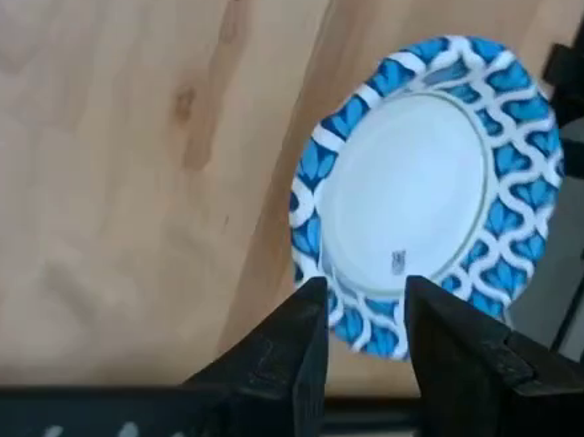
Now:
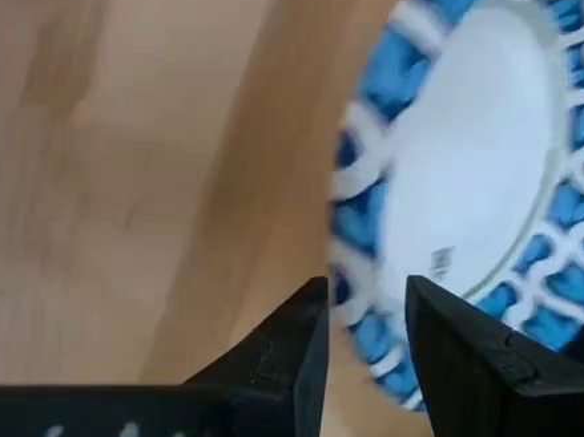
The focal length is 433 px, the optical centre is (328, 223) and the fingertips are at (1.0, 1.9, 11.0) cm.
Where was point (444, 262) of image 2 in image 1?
[401, 261]
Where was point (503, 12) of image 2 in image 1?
[423, 97]
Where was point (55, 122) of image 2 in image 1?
[194, 177]
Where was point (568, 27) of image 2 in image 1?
[469, 100]
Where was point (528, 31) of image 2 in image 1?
[448, 104]
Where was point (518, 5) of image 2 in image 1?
[430, 93]
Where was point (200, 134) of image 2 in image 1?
[260, 178]
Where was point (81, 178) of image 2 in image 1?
[204, 203]
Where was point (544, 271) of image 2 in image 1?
[482, 267]
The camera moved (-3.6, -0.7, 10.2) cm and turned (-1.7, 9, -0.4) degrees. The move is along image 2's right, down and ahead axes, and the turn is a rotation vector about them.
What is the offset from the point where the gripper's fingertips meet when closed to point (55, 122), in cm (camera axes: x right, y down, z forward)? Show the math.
Match in image 1: (194, 177)
Lens distortion: small
With the camera's turn undone = (194, 177) rotated by (1.7, -9, 0.4) degrees = (115, 159)
Parallax in x = 115 − 55 = 60 px
Pixels from centre = 115 − 328 = -213 px
Depth = (focal length × move right − pixels from centre × move ahead) ÷ parallax = (433 × (-3.6) − (-213) × 10.2) ÷ 60 = (-1558.8 − (-2172.6)) ÷ 60 = 613.8 ÷ 60 = 10.2 cm
Right of the camera = (x − centre x) × depth ÷ focal length = (55 − 328) × 10.2 ÷ 433 = -6.4 cm
Down from the camera = (y − centre y) × depth ÷ focal length = (122 − 223) × 10.2 ÷ 433 = -2.4 cm
From the fingertips = (right, down, depth) − fingertips = (-6.4, -2.4, 10.2) − (1.0, 1.9, 11.0) = (-7.4, -4.3, -0.8) cm
If I closed now, would that point be between the fingertips? no
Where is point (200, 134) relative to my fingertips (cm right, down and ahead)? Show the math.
Match in image 1: (260, 178)
Lens distortion: small
With the camera's turn undone = (260, 178) rotated by (1.7, -9, 0.4) degrees = (188, 162)
Parallax in y = 162 − 134 = 28 px
Pixels from centre = 162 − 223 = -61 px
Depth = (focal length × move down − pixels from centre × move ahead) ÷ parallax = (433 × (-0.7) − (-61) × 10.2) ÷ 28 = (-303.1 − (-622.2)) ÷ 28 = 319.1 ÷ 28 = 11.4 cm
Right of the camera = (x − centre x) × depth ÷ focal length = (200 − 328) × 11.4 ÷ 433 = -3.4 cm
Down from the camera = (y − centre y) × depth ÷ focal length = (134 − 223) × 11.4 ÷ 433 = -2.3 cm
From the fingertips = (right, down, depth) − fingertips = (-3.4, -2.3, 11.4) − (1.0, 1.9, 11.0) = (-4.4, -4.2, 0.4) cm
If I closed now, would that point be between the fingertips? no
